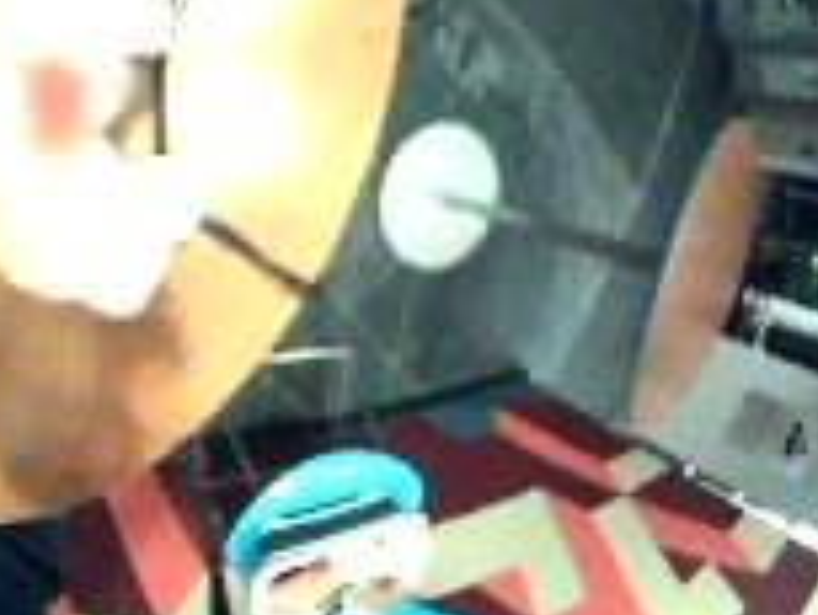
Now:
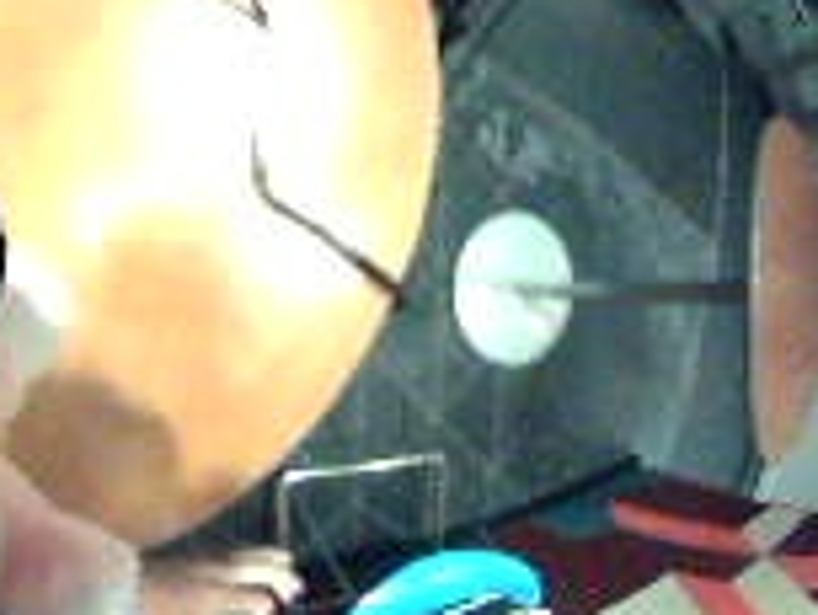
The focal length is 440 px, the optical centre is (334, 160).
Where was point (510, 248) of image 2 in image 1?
[444, 159]
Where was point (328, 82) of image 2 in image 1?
[245, 67]
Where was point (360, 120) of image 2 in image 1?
[280, 123]
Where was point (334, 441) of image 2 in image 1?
hidden
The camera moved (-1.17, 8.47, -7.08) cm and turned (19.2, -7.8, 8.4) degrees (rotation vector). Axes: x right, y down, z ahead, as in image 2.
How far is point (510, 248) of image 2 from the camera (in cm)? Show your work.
Same point in image 1: (444, 159)
Lens distortion: too large to triangulate
Estimated depth: about 135.7 cm
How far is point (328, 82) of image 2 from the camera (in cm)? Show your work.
Same point in image 1: (245, 67)
Lens distortion: small
With the camera's turn undone = (245, 67) rotated by (-19.2, 7.8, -8.4) degrees = (305, 225)
Parallax in y = 225 - 82 = 143 px
Pixels from centre = 225 - 160 = 65 px
Depth = (focal length * move down - pixels from centre * move ahead) / parallax = (440 * 8.47 - 65 * (-7.08)) / 143 = (3726.8 - (-460.2)) / 143 = 4187 / 143 = 29.3 cm
